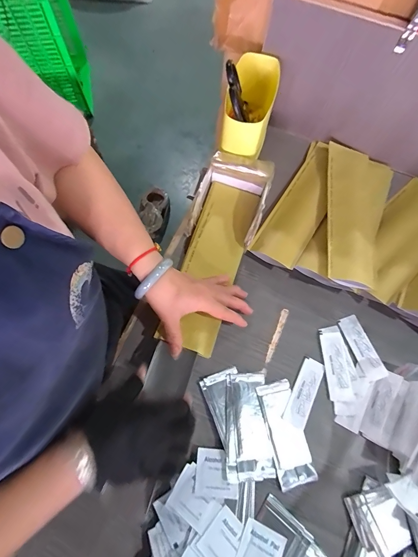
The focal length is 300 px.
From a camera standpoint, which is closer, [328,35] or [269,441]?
[269,441]

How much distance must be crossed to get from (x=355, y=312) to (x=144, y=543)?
0.408 m

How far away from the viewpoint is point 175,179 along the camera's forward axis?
1318 millimetres

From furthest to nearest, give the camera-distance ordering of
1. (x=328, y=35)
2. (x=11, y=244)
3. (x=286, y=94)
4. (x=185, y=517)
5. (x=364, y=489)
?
(x=286, y=94) → (x=328, y=35) → (x=364, y=489) → (x=185, y=517) → (x=11, y=244)

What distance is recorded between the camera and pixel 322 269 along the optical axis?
0.432m

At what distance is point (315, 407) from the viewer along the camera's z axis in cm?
40.4

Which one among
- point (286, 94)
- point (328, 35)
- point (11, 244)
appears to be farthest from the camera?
point (286, 94)

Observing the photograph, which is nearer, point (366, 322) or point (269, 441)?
point (269, 441)

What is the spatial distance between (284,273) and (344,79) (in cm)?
30.8

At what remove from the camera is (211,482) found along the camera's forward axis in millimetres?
355

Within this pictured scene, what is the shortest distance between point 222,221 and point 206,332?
0.185 m

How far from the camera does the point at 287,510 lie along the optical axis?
35.7 cm

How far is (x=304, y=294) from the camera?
0.460 m

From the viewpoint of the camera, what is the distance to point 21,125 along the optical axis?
0.240 meters

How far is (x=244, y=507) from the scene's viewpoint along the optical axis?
35.1cm

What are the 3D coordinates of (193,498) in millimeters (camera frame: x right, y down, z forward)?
(-19, 259, 347)

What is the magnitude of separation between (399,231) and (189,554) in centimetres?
52.3

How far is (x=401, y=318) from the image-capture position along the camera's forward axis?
45.4cm

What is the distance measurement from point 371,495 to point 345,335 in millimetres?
198

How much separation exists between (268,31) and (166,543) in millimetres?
707

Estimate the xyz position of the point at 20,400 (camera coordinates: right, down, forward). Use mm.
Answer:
(-144, 93, 223)

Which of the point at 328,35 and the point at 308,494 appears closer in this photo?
the point at 308,494

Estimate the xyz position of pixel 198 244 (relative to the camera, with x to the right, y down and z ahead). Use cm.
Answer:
(-1.7, -5.3, 46.4)
